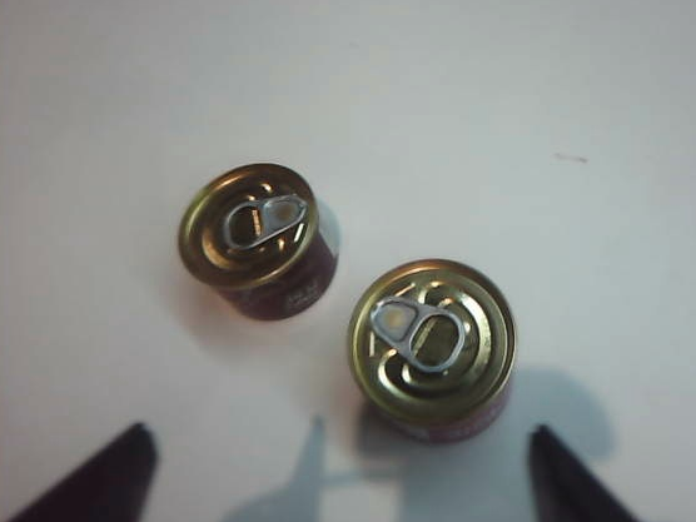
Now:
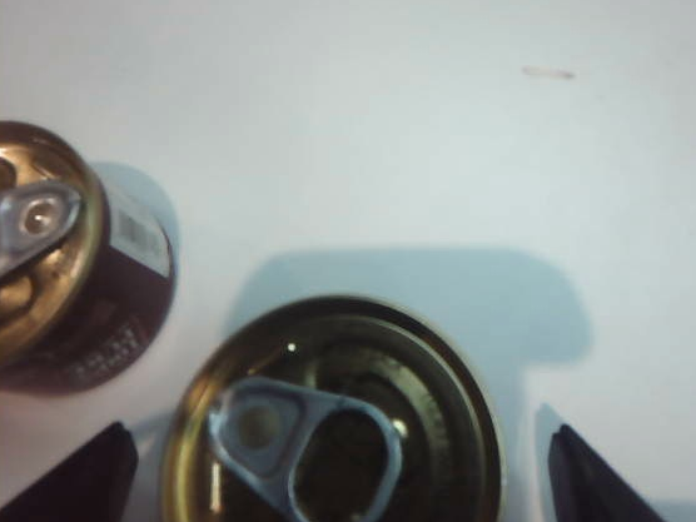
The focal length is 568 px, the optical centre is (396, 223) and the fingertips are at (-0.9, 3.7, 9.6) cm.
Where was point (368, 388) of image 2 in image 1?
[451, 306]
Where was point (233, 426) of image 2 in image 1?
[382, 317]
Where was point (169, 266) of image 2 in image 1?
[336, 253]
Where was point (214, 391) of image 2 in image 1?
[373, 301]
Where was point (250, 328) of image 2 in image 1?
[393, 272]
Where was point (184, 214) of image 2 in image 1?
[346, 225]
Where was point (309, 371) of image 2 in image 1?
[421, 296]
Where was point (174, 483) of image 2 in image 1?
[352, 341]
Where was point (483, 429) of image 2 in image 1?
[508, 328]
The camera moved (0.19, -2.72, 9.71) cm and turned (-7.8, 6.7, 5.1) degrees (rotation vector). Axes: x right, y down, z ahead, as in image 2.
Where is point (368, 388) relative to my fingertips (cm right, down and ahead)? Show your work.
Match in image 1: (451, 306)
Lens distortion: small
Corrected for the turn = (451, 306) rotated by (7.8, -6.7, -5.1) degrees = (388, 226)
Shift in y = 226 − 388 = -162 px
Pixels from centre = 226 − 223 = 3 px
Depth = (focal length × move down − pixels from centre × move ahead) ÷ shift = (568 × (-2.72) − 3 × 9.71) ÷ (-162) = (-1544.96 − 29.13) ÷ (-162) = -1574.09 ÷ (-162) = 9.7 cm
Right of the camera = (x − centre x) × depth ÷ focal length = (368 − 396) × 9.7 ÷ 568 = -0.5 cm
Down from the camera = (y − centre y) × depth ÷ focal length = (388 − 223) × 9.7 ÷ 568 = 2.8 cm
Offset = (right, down, depth) − fingertips = (-0.5, 2.8, 9.7) − (-0.9, 3.7, 9.6) = (0.4, -0.9, 0.1) cm
Is that point where the fingertips would close? maybe
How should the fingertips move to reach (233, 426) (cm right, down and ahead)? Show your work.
Match in image 1: (382, 317)
Lens distortion: small
Corrected for the turn = (382, 317) rotated by (7.8, -6.7, -5.1) degrees = (321, 243)
Shift in y = 243 − 426 = -183 px
Pixels from centre = 243 − 223 = 20 px
Depth = (focal length × move down − pixels from centre × move ahead) ÷ shift = (568 × (-2.72) − 20 × 9.71) ÷ (-183) = (-1544.96 − 194.2) ÷ (-183) = -1739.16 ÷ (-183) = 9.5 cm
Right of the camera = (x − centre x) × depth ÷ focal length = (233 − 396) × 9.5 ÷ 568 = -2.7 cm
Down from the camera = (y − centre y) × depth ÷ focal length = (426 − 223) × 9.5 ÷ 568 = 3.4 cm
Offset = (right, down, depth) − fingertips = (-2.7, 3.4, 9.5) − (-0.9, 3.7, 9.6) = (-1.8, -0.3, -0.1) cm
Is that point where the fingertips would close? yes
